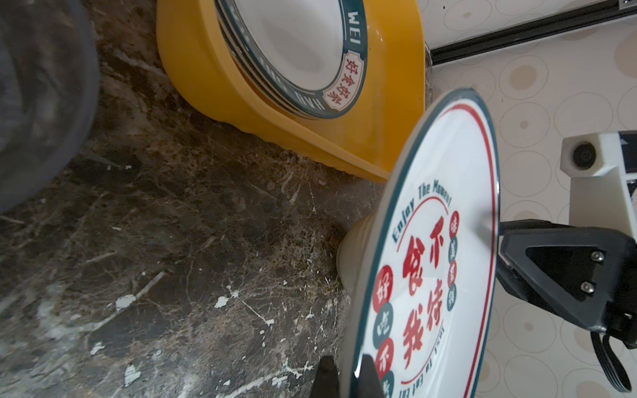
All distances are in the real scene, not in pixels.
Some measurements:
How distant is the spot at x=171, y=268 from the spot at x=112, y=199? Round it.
approx. 5 centimetres
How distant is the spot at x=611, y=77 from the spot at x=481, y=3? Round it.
approx. 32 centimetres
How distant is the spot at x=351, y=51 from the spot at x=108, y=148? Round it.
approx. 24 centimetres
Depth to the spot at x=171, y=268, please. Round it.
approx. 19 centimetres
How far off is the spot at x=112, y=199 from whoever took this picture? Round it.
approx. 17 centimetres
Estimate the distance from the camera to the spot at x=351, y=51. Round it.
approx. 31 centimetres
